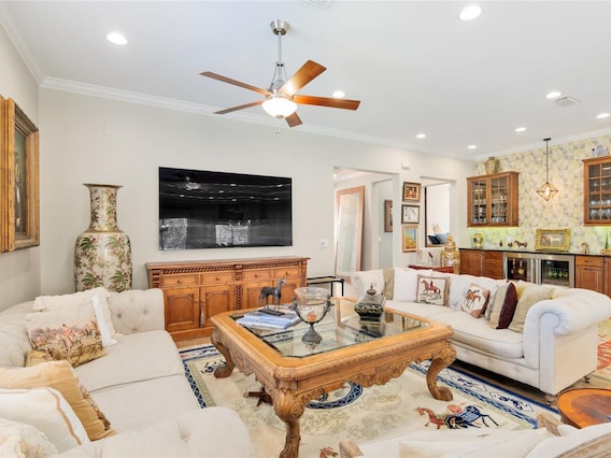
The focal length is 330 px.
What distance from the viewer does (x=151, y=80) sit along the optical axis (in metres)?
3.53

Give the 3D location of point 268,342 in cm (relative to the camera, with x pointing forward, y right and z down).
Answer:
(215, -24, 74)

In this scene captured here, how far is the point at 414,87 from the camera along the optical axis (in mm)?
3605

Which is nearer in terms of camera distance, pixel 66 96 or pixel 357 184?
pixel 66 96

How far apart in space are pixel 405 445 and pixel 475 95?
158 inches

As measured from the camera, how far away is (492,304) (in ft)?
9.71

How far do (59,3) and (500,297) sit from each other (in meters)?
4.13

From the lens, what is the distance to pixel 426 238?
7.91 m

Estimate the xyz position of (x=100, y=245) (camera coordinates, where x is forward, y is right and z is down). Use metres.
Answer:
(3.34, -2.02, 0.17)

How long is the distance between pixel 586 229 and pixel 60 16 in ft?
24.2

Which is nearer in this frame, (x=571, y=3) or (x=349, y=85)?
(x=571, y=3)

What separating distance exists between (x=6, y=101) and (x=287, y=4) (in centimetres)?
209

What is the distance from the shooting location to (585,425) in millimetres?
1299

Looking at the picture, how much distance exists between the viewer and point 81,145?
146 inches

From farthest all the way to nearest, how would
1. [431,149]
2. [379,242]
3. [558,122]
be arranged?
[379,242], [431,149], [558,122]

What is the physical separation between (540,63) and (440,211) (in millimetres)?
5465

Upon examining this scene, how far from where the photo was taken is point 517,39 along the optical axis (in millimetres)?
2656

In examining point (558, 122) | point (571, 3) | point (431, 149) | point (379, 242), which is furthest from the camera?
point (379, 242)

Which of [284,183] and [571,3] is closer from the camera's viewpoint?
[571,3]

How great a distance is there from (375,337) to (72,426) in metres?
1.67

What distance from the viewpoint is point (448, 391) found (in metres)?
2.37

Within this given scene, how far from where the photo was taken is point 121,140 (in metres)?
3.88

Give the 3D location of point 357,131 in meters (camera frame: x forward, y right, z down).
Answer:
(5.25, 0.85, -1.57)
